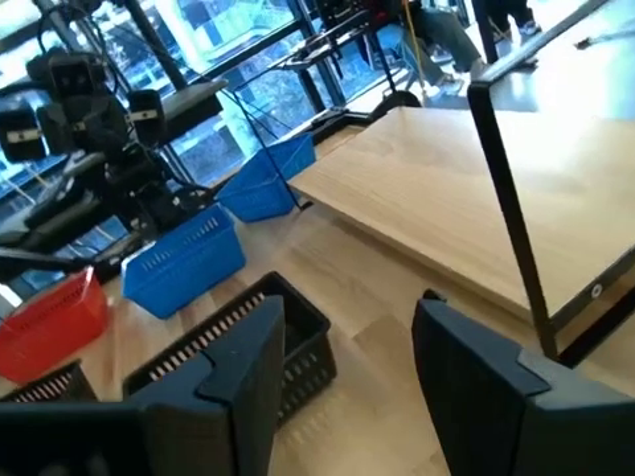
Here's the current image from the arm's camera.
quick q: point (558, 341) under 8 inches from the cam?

no

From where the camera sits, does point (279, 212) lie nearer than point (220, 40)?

yes

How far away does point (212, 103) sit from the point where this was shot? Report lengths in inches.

44.2 inches

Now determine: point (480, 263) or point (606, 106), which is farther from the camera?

point (606, 106)

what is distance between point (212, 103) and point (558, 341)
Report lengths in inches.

41.0 inches

